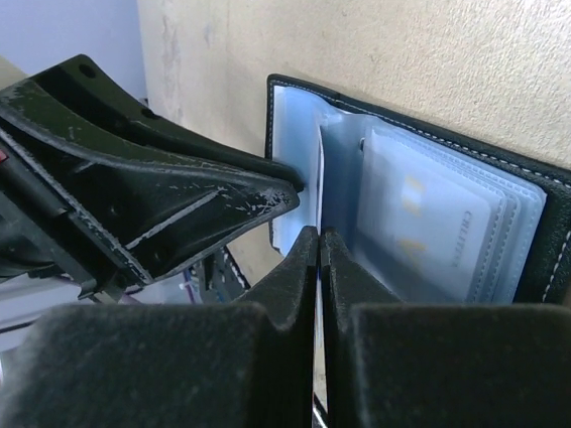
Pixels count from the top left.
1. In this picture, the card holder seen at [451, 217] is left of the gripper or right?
right
